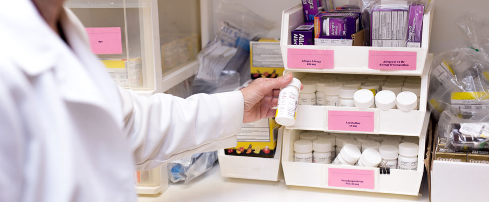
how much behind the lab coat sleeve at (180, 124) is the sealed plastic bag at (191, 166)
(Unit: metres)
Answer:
roughly 0.24 metres
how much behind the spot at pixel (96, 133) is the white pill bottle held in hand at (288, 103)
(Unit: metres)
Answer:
roughly 0.33 metres
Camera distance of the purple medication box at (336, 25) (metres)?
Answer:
roughly 1.31 metres
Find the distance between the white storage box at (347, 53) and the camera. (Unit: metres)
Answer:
roughly 1.31 metres
